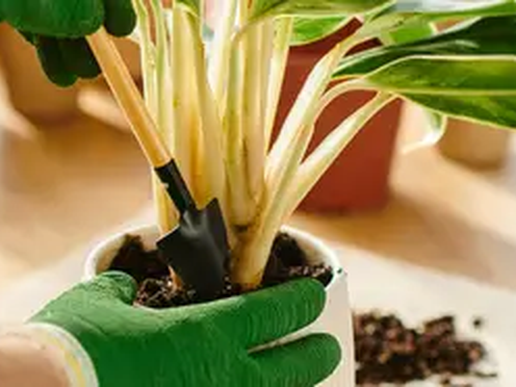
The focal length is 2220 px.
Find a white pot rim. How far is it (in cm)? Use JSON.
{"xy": [152, 231], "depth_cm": 145.5}
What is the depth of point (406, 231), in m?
2.027
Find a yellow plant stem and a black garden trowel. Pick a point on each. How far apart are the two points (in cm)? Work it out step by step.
Yellow plant stem: at (279, 190), depth ≈ 139.5 cm
Black garden trowel: at (194, 221), depth ≈ 135.0 cm
Difference in the image plane ≈ 6.2 cm
Depth difference = 139.5 - 135.0 = 4.5 cm
Distance = √(difference in the image plane² + depth difference²) = √(6.2² + 4.5²) = 7.7 cm
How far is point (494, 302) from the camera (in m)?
1.860
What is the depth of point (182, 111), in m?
1.396
